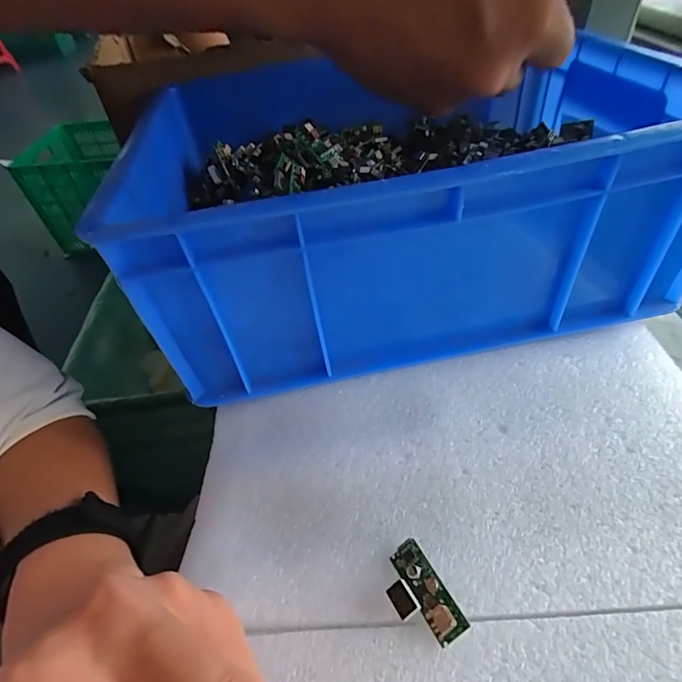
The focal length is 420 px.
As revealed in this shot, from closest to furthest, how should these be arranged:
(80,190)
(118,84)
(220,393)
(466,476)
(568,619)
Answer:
(568,619) → (466,476) → (220,393) → (118,84) → (80,190)

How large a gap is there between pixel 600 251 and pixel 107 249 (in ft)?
0.863

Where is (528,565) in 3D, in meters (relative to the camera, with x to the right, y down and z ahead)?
(0.080, 0.096, 0.179)

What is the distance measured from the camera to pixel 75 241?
1.875m

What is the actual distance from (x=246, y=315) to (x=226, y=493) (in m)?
0.097

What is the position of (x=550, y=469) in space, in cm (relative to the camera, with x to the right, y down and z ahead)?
(10.4, 6.4, 20.9)

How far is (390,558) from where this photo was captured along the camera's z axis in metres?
0.187

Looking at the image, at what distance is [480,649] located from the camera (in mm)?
161

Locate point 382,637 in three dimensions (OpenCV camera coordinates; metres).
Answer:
(0.016, 0.118, 0.167)

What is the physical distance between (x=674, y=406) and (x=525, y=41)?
0.645 feet

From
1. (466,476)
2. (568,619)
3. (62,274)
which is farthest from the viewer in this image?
(62,274)

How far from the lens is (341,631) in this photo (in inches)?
6.65

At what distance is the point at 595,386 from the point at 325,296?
162 mm

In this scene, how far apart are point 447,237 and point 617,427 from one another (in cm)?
13.6

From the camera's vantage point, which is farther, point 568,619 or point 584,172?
point 584,172

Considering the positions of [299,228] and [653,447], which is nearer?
[299,228]

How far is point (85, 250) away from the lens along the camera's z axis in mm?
1959

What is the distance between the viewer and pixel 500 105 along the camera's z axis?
13.82 inches

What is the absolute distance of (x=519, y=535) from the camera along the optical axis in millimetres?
189

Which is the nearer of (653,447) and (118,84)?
(653,447)

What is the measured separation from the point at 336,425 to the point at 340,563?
0.075m

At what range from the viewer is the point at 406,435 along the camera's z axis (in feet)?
0.760

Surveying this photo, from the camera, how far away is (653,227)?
229 millimetres
